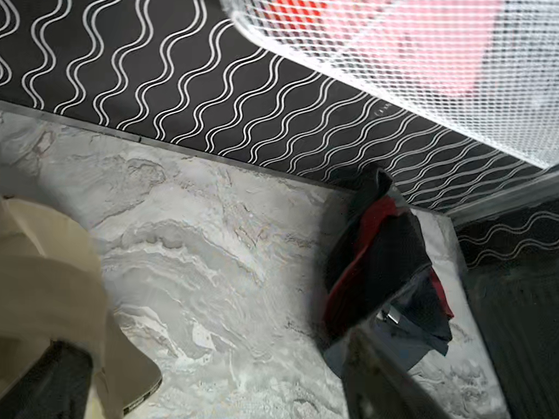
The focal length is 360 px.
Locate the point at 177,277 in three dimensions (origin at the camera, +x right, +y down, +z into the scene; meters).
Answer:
(-0.126, 0.074, 0.439)

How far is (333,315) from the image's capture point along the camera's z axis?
20.95 inches

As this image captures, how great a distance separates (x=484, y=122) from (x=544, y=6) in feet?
0.34

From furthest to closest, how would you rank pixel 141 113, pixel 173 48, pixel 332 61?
pixel 141 113, pixel 173 48, pixel 332 61

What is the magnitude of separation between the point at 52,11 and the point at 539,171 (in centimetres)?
85.9

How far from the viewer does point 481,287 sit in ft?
2.60

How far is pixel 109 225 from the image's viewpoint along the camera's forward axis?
15.86 inches

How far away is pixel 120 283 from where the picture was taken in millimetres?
394

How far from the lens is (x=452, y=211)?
933 millimetres

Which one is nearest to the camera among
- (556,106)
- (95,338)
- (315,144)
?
(95,338)

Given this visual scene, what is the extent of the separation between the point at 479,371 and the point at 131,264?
0.66 metres

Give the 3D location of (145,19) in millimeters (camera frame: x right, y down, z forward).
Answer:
(-133, -177, 324)

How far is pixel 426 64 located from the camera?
229 mm

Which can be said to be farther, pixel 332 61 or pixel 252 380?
pixel 252 380

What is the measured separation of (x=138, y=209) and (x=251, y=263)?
16.9cm

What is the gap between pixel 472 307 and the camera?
2.648 feet

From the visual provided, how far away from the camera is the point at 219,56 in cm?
38.1

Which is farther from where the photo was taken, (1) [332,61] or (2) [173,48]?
(2) [173,48]

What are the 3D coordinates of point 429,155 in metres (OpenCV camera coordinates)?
(0.248, -0.093, 0.663)

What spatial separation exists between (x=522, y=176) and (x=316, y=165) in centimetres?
43.8

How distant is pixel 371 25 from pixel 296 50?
4.0cm

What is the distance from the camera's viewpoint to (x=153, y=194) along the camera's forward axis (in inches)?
17.64

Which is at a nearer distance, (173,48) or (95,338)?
(95,338)
